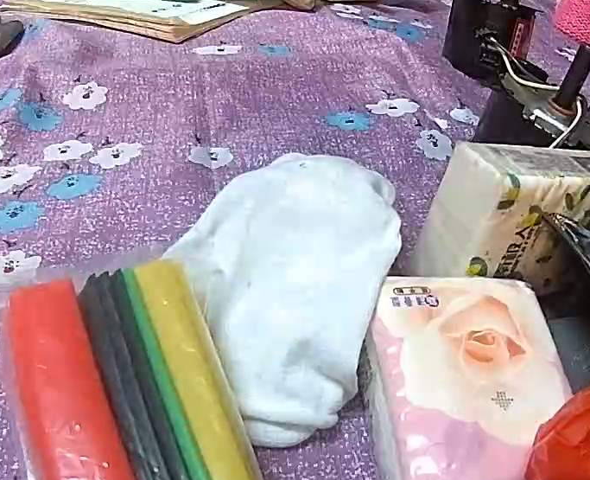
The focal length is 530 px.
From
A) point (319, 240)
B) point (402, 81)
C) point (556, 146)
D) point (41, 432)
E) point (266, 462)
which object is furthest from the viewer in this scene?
point (402, 81)

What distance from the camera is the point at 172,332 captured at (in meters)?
0.121

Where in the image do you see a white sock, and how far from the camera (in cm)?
(295, 285), 14.2 cm

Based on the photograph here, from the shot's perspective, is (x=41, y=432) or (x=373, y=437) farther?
(x=373, y=437)

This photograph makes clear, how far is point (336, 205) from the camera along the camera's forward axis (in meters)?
0.160

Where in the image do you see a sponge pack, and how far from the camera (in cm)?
(140, 441), 10.0 cm

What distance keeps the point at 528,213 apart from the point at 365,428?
7.6cm

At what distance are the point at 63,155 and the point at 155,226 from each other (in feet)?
0.215

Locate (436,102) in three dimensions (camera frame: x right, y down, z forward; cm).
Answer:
(7.9, -8.1, 29.0)

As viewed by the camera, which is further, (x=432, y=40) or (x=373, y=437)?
(x=432, y=40)

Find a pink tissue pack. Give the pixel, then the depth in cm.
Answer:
(459, 415), 11.3 cm

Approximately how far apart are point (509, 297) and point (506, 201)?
1.07 inches

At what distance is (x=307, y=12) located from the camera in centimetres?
40.0

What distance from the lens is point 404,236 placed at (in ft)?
0.657

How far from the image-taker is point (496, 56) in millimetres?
317

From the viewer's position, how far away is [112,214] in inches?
7.20

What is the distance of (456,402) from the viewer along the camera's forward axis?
11.5cm

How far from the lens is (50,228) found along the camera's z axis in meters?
0.175

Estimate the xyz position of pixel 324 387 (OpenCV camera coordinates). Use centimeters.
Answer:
(0.7, 3.6, 12.6)

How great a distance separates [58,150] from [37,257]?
0.070 m

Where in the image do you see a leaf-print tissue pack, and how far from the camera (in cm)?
[520,208], 13.9 cm
